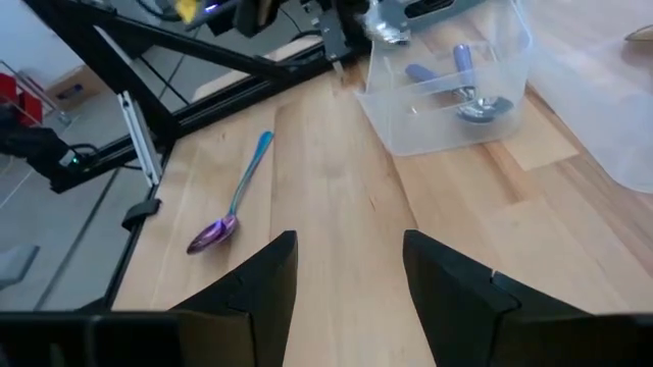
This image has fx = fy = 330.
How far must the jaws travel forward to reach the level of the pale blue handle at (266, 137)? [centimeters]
Approximately 36 cm.

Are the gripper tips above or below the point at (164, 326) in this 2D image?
Above.

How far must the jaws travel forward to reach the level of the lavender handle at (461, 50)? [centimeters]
Approximately 33 cm.

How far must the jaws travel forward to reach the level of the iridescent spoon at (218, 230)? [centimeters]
Approximately 21 cm.

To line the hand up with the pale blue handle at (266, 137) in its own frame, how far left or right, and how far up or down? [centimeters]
9 cm to the left / 4 cm down.

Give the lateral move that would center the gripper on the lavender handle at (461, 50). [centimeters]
15 cm to the right.

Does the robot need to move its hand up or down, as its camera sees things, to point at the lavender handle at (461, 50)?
Up.

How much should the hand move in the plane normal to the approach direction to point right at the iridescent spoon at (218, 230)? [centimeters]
12 cm to the left / 11 cm down.

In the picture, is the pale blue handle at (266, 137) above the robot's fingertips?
Yes.

